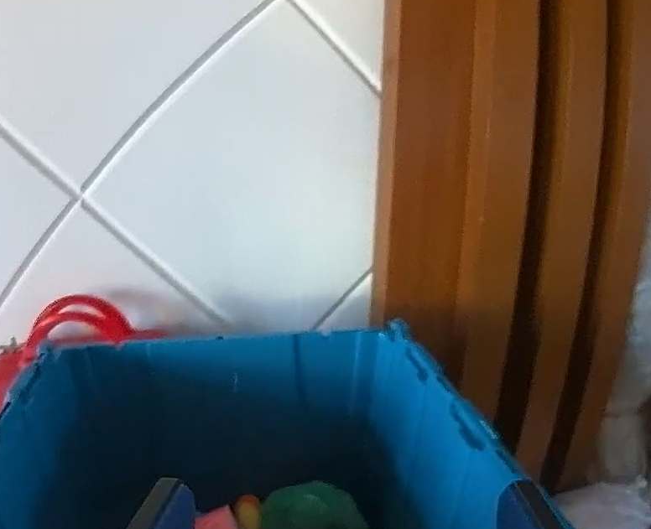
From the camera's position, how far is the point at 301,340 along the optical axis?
0.563 metres

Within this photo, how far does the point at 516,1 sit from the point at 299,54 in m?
0.322

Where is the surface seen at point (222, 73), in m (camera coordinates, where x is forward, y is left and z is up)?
(0.705, 0.147, 0.279)

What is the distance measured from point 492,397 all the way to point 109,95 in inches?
29.42

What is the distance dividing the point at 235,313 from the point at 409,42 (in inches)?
18.71

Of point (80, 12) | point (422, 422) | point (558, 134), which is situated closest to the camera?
point (422, 422)

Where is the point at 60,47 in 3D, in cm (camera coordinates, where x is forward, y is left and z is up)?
(62.6, 37.3, 32.3)

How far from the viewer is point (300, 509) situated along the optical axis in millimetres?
482

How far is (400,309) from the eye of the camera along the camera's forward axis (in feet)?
2.466

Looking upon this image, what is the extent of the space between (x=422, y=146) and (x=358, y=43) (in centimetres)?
20.2

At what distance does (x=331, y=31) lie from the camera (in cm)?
73.0

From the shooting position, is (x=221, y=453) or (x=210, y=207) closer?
(x=221, y=453)

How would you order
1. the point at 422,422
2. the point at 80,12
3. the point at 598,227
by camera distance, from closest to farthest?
the point at 422,422 < the point at 80,12 < the point at 598,227

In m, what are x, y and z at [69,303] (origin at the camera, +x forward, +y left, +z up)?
(0.666, 0.361, -0.043)

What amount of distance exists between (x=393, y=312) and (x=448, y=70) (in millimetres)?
360

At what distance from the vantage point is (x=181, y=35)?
0.674 m

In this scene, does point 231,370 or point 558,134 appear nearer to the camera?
point 231,370

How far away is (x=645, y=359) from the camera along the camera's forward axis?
2.767 ft

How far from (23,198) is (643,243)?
3.336 feet

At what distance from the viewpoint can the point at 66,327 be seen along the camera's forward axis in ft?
2.203

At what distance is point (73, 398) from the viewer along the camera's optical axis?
1.675 feet

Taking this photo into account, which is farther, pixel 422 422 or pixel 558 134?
pixel 558 134

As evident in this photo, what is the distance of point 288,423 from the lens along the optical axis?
1.881 ft
